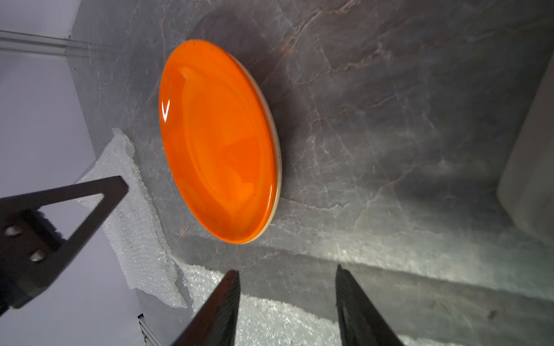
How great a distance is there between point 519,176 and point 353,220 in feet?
0.239

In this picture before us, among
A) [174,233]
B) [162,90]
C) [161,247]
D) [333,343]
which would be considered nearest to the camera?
[333,343]

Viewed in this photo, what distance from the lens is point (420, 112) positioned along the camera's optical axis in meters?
0.095

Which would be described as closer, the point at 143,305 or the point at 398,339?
the point at 398,339

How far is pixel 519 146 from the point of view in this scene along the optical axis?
77 mm

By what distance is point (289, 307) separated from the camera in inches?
7.32

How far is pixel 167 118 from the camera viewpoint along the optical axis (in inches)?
7.80

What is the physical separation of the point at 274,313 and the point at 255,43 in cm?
21.3

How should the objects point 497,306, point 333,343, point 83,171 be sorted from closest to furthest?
point 497,306, point 333,343, point 83,171

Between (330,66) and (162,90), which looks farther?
(162,90)

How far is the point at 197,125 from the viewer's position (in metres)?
0.187

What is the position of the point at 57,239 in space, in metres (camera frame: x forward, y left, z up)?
(0.152, 0.150, -0.042)

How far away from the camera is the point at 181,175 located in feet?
0.687

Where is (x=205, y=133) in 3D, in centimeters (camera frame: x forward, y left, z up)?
(18.4, 6.2, 3.3)

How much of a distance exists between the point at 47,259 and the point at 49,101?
1.840 ft

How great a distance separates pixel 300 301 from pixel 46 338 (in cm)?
68.4

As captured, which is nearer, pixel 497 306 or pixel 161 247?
pixel 497 306

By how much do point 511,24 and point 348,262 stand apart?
0.422ft

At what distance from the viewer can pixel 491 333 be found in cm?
9.9

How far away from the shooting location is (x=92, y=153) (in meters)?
0.556

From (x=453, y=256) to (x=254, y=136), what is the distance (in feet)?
0.421

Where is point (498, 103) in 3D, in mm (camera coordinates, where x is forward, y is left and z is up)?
(78, -86, 25)

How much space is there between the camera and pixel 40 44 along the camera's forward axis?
47.6cm
